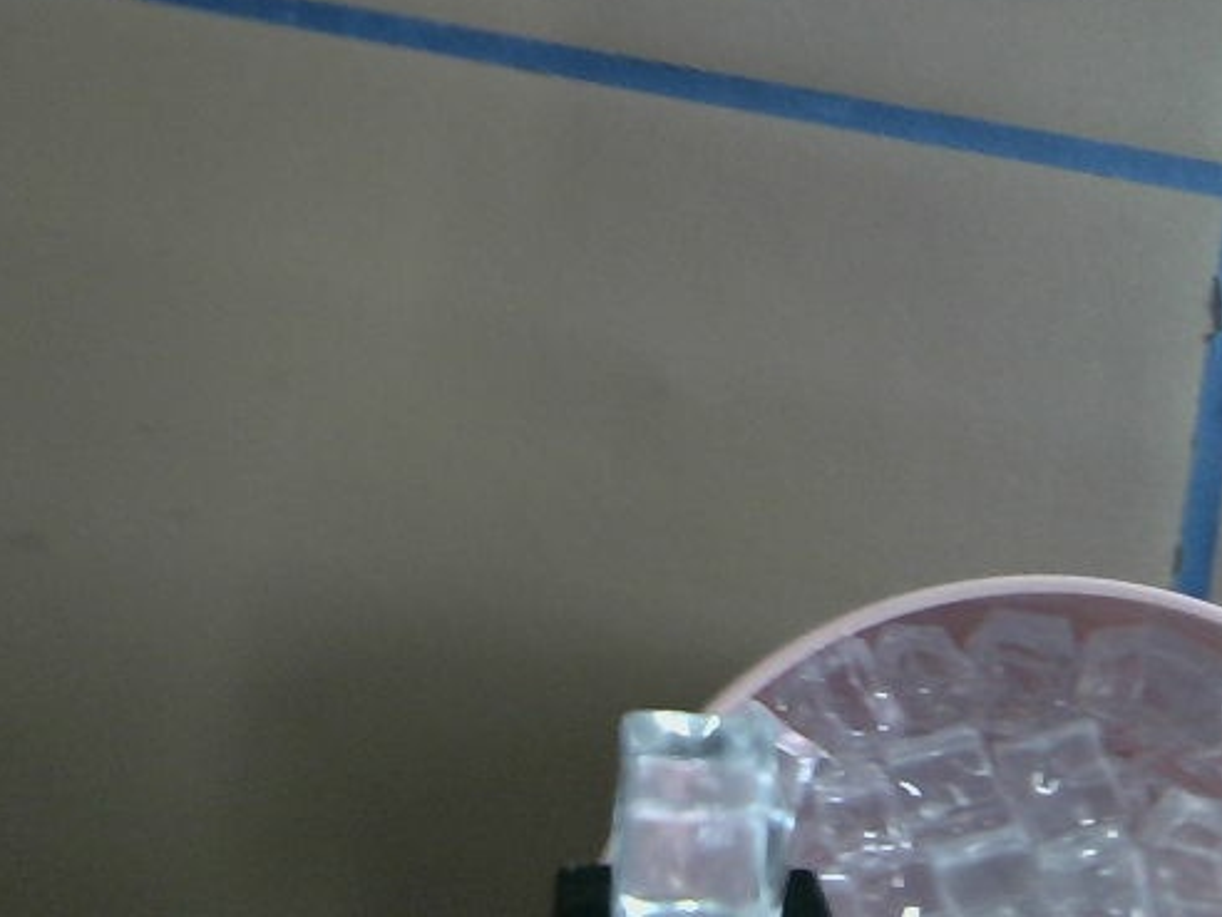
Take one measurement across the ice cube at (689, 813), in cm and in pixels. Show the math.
True size ≈ 2.5 cm
Edge pixels: (614, 813), (788, 813)
Size in pixels = 788 - 614 = 174 px
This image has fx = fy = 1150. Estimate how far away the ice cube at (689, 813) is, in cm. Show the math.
Depth = focal length * true size / size in pixels = 1150 * 2.5 / 174 = 16.5 cm
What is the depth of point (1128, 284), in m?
0.335
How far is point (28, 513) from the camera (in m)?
0.345
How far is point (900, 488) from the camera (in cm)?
33.3
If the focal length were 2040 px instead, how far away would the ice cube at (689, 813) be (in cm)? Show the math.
Depth = focal length * true size / size in pixels = 2040 * 2.5 / 174 = 29.3 cm
